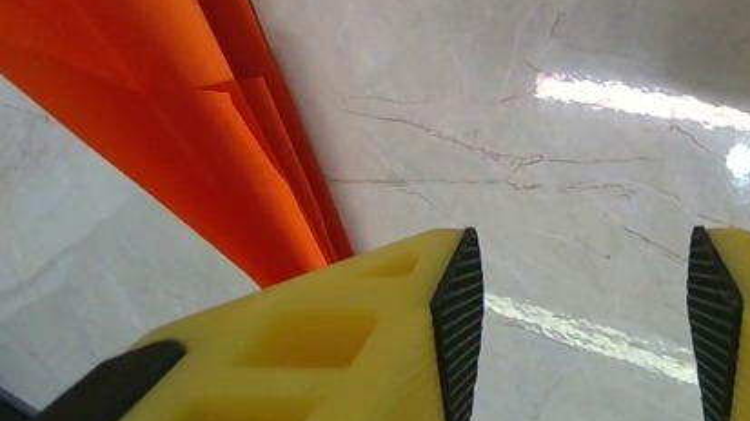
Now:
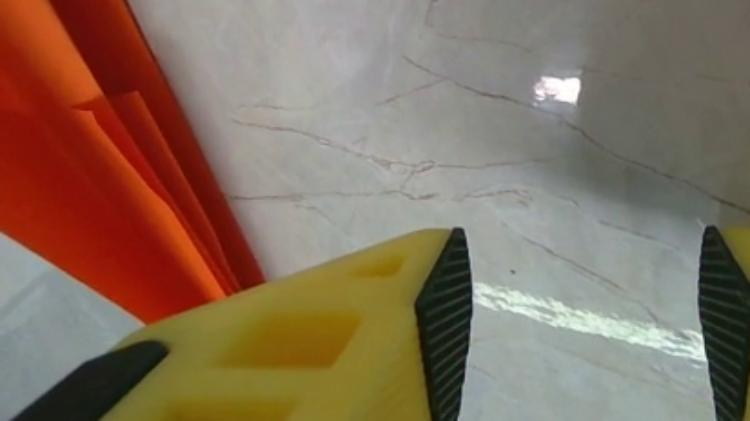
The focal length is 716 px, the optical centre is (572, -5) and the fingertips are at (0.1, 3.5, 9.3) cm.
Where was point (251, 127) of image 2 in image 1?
[361, 117]
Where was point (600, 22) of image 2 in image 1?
[718, 43]
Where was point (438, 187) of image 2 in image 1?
[544, 179]
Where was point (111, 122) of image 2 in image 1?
[241, 103]
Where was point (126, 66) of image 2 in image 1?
[247, 53]
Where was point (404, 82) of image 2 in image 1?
[522, 84]
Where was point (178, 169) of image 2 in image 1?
[293, 151]
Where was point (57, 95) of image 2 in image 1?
[184, 76]
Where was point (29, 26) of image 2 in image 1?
[167, 15]
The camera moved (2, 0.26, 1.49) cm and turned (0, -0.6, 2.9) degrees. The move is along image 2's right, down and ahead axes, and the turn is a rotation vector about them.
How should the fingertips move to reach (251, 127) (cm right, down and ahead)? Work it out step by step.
In image 1: (361, 117)
Lens distortion: small
Without the rotation = (361, 117) rotated by (0, 0.6, -2.9) degrees = (376, 127)
Disparity in x = 376 - 251 = 125 px
Pixels from centre = 376 - 572 = -196 px
Depth = (focal length * move right - pixels from centre * move ahead) / disparity = (716 * 2 - (-196) * 1.49) / 125 = (1432 - (-292.04)) / 125 = 1724.04 / 125 = 13.8 cm
Right of the camera = (x - centre x) * depth / focal length = (251 - 572) * 13.8 / 716 = -6.2 cm
Down from the camera = (y - centre y) * depth / focal length = (127 - (-5)) * 13.8 / 716 = 2.5 cm
Offset = (right, down, depth) - fingertips = (-6.2, 2.5, 13.8) - (0.1, 3.5, 9.3) = (-6.3, -1.0, 4.5) cm
Is that point where the fingertips would close? no
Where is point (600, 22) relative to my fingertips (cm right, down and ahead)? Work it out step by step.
In image 1: (718, 43)
Lens distortion: small
Without the rotation = (718, 43) rotated by (0, 0.6, -2.9) degrees = (728, 35)
Disparity in x = 728 - 600 = 128 px
Pixels from centre = 728 - 572 = 156 px
Depth = (focal length * move right - pixels from centre * move ahead) / disparity = (716 * 2 - 156 * 1.49) / 128 = (1432 - 232.44) / 128 = 1199.56 / 128 = 9.4 cm
Right of the camera = (x - centre x) * depth / focal length = (600 - 572) * 9.4 / 716 = 0.4 cm
Down from the camera = (y - centre y) * depth / focal length = (22 - (-5)) * 9.4 / 716 = 0.4 cm
Offset = (right, down, depth) - fingertips = (0.4, 0.4, 9.4) - (0.1, 3.5, 9.3) = (0.3, -3.1, 0.1) cm
Is that point where the fingertips would close? no
